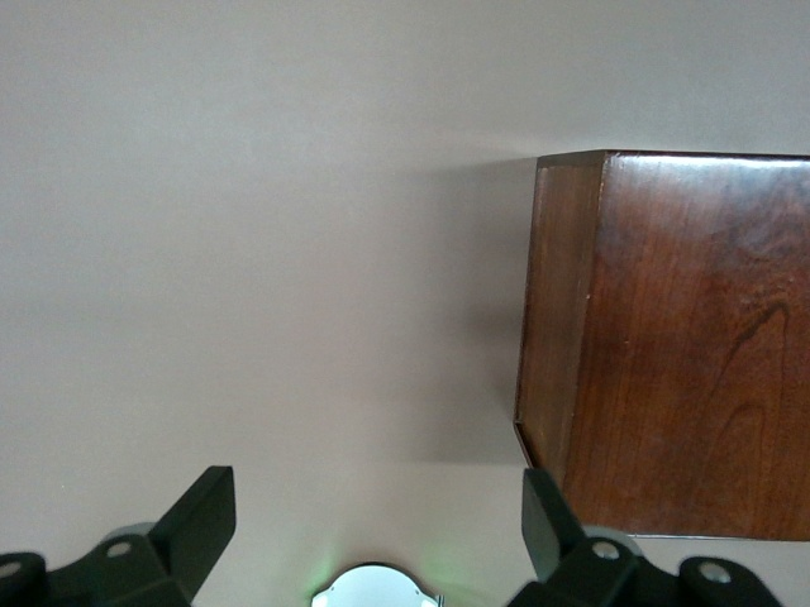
Operator: which way to nudge the arm for the box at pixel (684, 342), left or right
Tell me briefly.
Robot: Confirmed: right.
Operator: Robot, how far forward along the tool axis is the box from your fingertips? Tell me briefly.
Robot: 9.5 inches forward.
